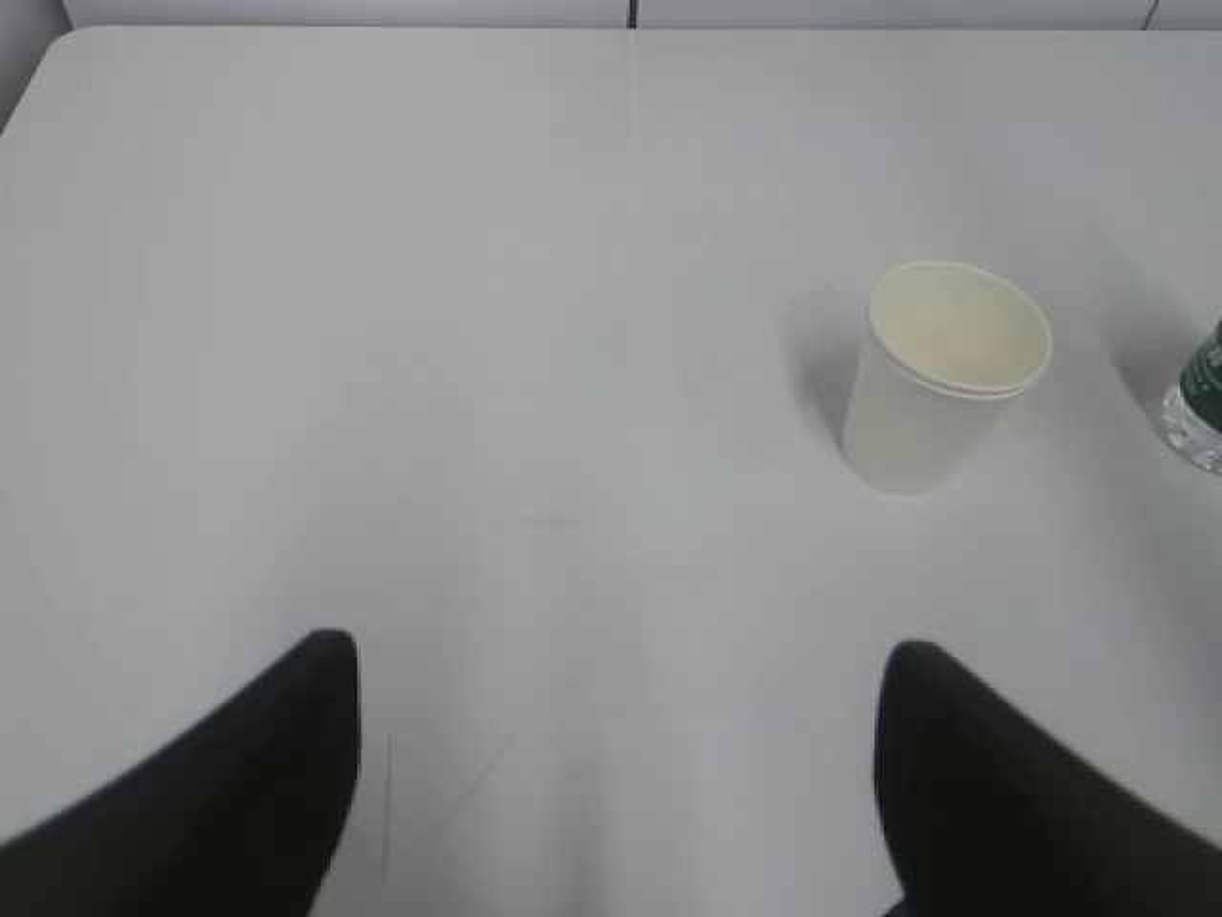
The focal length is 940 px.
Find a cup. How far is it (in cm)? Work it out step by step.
Pixel: (957, 344)
Opposite edges: (844, 453), (1004, 281)
Span in the image = sqrt((1004 - 844)^2 + (453 - 281)^2) = 235 px
Real span: about 9.8 cm
Depth = focal length * real span / span in the image = 940 * 9.8 / 235 = 39.2 cm
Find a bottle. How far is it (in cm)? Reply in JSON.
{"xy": [1194, 396], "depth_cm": 43.5}
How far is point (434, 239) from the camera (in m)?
0.52
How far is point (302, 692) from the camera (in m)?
0.10
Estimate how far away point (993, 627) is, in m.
0.38
